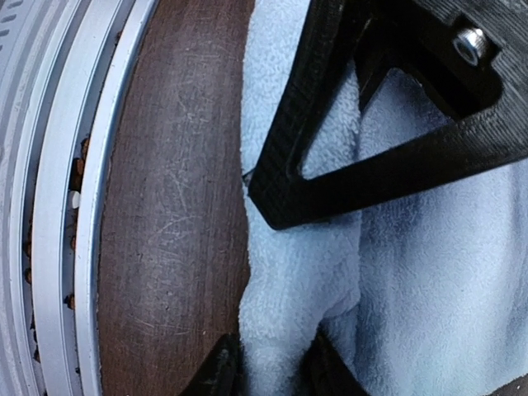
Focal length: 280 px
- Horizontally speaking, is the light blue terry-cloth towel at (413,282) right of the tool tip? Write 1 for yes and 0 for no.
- 1
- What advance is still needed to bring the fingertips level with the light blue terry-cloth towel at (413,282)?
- 1.4 cm
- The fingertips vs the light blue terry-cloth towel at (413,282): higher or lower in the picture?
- lower
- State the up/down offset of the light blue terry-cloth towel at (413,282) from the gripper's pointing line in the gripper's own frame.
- up by 1.6 cm
